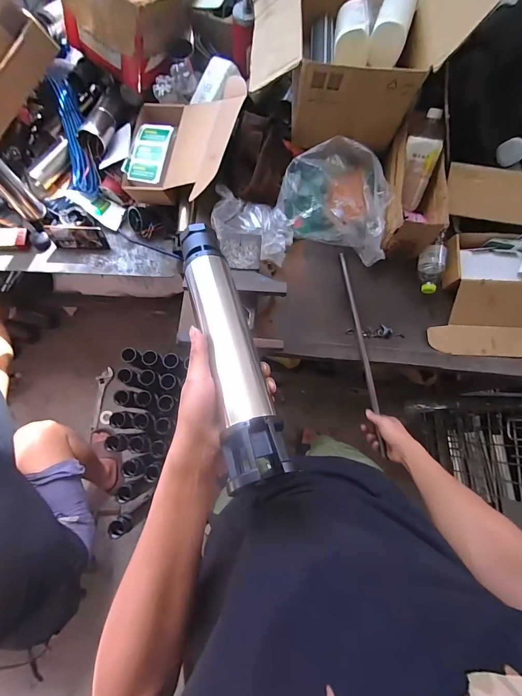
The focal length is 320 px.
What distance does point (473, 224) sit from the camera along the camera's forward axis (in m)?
0.83

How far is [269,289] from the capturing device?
0.62 meters

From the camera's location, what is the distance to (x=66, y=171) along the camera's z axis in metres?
0.96

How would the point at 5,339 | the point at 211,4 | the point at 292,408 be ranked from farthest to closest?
the point at 292,408 > the point at 5,339 > the point at 211,4

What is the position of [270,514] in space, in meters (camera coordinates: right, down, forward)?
(0.011, 0.182, 0.346)

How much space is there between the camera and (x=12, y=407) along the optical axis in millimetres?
1473

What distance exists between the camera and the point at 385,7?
2.381ft

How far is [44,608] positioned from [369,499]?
3.485 ft

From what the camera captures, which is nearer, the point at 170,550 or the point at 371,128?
the point at 170,550

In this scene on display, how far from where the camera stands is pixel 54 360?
1.58m

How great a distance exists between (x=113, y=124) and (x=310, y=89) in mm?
632

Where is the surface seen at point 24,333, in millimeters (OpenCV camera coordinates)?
(-1148, -72, 1532)

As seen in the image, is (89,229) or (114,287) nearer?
(89,229)

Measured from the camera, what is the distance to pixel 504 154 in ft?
2.54

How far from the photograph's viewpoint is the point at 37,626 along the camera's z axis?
899 mm

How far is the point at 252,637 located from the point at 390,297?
78.6 cm

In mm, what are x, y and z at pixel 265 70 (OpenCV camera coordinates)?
(10, -628, 714)

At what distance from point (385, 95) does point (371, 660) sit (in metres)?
0.92

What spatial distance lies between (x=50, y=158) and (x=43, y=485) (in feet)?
3.20

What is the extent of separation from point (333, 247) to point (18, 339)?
1.54 metres

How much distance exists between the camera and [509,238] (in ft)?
2.65

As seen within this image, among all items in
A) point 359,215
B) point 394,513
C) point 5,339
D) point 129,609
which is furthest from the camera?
point 5,339
